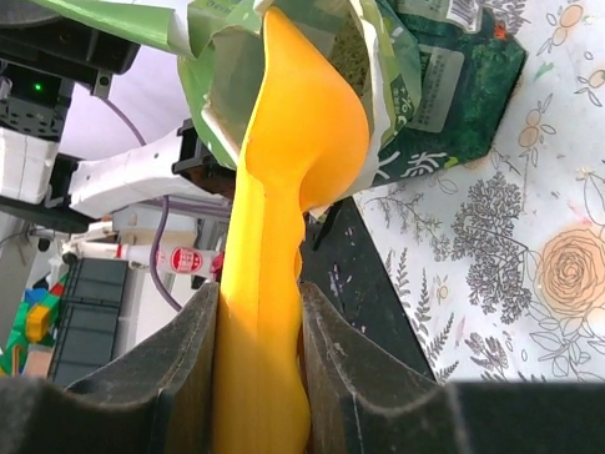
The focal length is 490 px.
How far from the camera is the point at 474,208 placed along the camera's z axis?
0.967ft

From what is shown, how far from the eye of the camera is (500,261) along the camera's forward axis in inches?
10.55

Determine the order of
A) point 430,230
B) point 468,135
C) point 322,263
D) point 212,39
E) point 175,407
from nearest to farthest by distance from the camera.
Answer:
point 175,407
point 212,39
point 468,135
point 430,230
point 322,263

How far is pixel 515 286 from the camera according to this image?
25.5cm

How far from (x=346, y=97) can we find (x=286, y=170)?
0.041 meters

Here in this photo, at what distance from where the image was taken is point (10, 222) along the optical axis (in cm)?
87.6

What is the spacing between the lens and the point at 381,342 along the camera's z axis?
14.69 inches

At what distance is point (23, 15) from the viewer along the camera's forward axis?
254 mm

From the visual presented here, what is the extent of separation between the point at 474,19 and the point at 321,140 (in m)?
0.163

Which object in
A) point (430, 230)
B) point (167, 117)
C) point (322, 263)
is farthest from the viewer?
point (167, 117)

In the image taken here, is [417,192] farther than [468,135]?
Yes

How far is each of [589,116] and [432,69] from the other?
0.278ft

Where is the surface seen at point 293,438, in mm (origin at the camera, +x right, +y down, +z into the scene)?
(-2, 45, 103)

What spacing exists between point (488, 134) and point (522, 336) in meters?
0.113

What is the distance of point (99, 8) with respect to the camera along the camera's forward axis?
0.596ft

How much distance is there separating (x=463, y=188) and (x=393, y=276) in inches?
3.50

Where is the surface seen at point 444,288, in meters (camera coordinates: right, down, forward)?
(0.087, 0.038, 0.307)

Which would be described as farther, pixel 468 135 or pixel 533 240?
pixel 468 135

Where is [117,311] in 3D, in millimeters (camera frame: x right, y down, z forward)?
(-1070, 488, 2766)

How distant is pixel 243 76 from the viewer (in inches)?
8.56

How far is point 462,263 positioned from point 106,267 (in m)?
3.014

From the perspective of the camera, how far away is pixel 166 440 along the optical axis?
0.194 feet

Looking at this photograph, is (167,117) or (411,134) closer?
(411,134)
